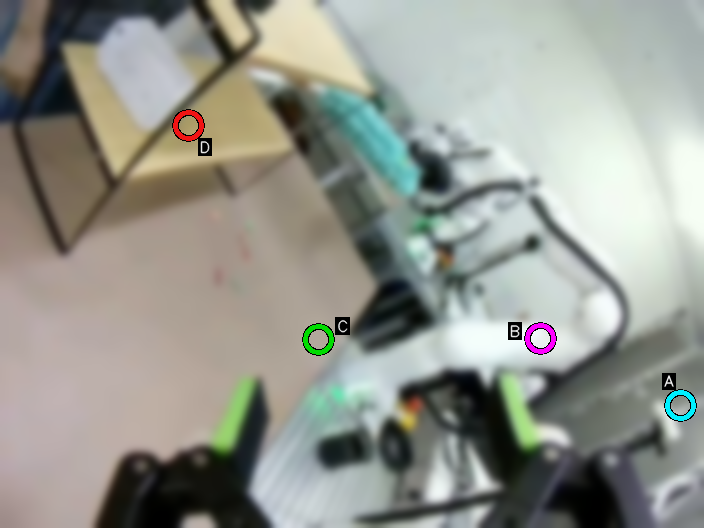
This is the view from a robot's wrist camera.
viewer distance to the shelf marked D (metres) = 0.45
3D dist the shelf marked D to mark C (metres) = 0.50
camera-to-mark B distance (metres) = 0.83
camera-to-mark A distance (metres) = 2.52
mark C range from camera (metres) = 0.82
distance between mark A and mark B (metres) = 3.05
